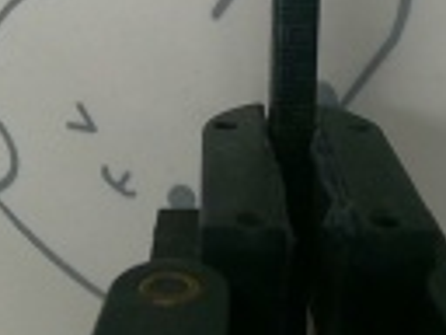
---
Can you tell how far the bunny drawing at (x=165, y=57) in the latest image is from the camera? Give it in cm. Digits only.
11.3
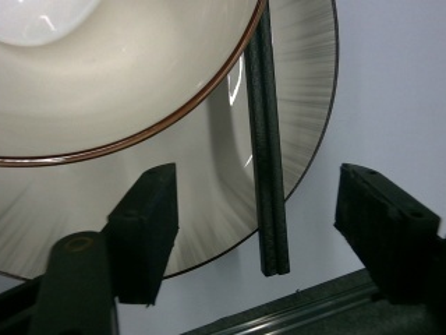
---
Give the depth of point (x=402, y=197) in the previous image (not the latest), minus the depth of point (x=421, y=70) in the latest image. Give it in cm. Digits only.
-10.2
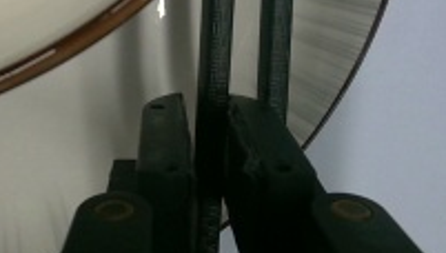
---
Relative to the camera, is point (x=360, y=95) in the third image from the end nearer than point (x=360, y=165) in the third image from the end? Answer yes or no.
no
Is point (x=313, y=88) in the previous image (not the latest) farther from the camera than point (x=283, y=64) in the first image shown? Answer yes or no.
yes
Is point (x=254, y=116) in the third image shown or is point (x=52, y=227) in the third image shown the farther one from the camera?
point (x=52, y=227) in the third image shown
